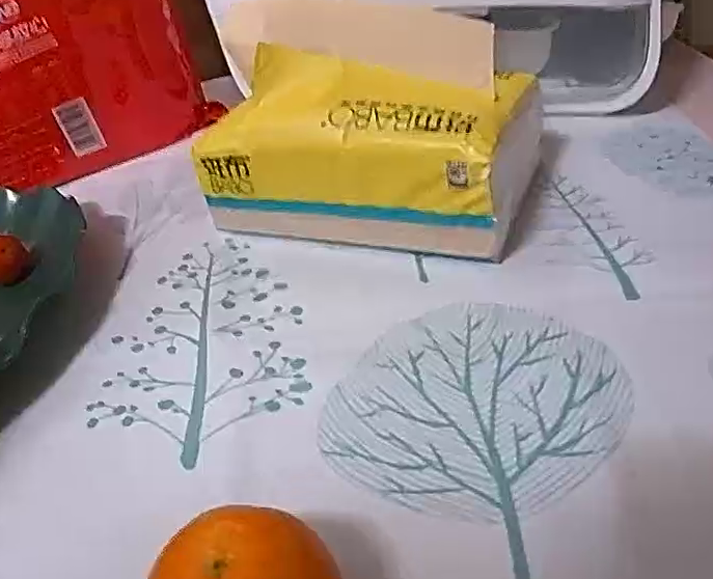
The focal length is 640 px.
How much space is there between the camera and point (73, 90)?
1.174 ft

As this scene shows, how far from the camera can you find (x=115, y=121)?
0.382 m

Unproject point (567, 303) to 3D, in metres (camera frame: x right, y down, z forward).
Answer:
(0.076, 0.002, 0.221)

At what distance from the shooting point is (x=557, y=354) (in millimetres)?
201

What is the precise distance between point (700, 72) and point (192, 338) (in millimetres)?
419

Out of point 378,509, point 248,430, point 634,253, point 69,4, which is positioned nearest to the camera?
point 378,509

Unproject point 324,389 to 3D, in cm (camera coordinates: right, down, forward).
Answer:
(-1.0, 3.2, 20.3)

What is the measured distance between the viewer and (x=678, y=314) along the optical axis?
8.27 inches

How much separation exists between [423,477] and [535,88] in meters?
0.198

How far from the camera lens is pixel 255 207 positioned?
275mm

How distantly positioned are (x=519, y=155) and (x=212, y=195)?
0.442ft

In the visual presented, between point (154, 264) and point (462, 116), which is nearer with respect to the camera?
point (462, 116)

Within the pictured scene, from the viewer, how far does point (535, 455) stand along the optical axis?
17.1 cm

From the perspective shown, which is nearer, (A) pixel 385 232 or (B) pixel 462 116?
(B) pixel 462 116

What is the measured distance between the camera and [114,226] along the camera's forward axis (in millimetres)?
326

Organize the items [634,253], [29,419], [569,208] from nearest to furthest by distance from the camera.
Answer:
[29,419]
[634,253]
[569,208]

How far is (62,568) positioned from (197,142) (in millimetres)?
188

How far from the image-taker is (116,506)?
0.577 ft

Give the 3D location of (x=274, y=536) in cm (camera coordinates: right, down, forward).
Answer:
(-1.7, 5.1, 12.3)

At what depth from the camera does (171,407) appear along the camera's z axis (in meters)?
0.207

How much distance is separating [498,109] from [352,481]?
0.510 feet

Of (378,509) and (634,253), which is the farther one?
(634,253)

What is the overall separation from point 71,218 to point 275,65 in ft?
0.420
